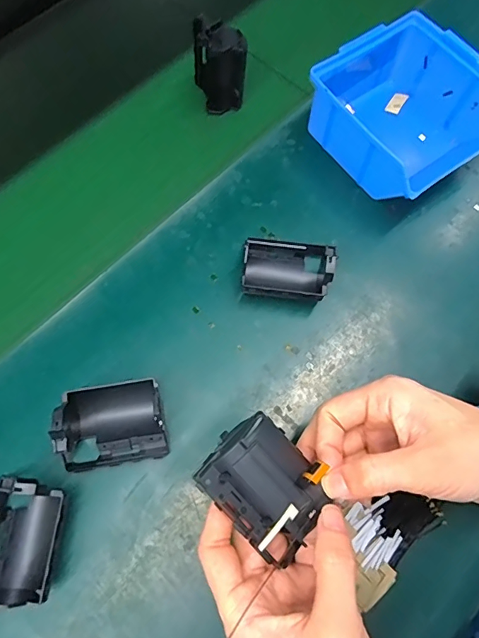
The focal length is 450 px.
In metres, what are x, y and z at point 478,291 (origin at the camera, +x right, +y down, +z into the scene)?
(0.199, -0.023, 0.375)

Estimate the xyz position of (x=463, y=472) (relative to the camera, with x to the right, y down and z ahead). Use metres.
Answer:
(0.111, 0.077, 0.225)

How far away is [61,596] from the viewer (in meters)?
0.290

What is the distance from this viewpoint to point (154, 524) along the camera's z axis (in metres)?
0.308

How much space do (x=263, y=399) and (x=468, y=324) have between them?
18.0cm

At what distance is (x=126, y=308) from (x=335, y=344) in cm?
16.8

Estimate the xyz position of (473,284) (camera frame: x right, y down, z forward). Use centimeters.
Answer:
(19.6, -2.9, 37.7)

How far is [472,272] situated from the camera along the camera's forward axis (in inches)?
14.97

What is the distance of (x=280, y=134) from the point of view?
420 millimetres

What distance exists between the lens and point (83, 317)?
35.4 centimetres

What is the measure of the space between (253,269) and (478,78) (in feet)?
0.809

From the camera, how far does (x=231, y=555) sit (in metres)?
0.243

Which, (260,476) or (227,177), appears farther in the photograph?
(227,177)

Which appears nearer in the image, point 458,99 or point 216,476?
point 216,476

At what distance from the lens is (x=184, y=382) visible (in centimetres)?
34.1

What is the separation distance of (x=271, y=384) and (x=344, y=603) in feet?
0.525

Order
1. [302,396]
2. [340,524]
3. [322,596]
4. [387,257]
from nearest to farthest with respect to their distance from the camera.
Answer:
[322,596], [340,524], [302,396], [387,257]

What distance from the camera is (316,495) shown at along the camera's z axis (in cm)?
24.4

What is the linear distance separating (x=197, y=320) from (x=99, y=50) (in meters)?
0.938

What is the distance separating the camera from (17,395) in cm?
33.7

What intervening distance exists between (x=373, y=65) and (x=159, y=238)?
0.880 feet

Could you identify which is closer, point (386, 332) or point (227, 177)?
point (386, 332)

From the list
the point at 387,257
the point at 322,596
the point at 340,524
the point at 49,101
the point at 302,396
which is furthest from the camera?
the point at 49,101
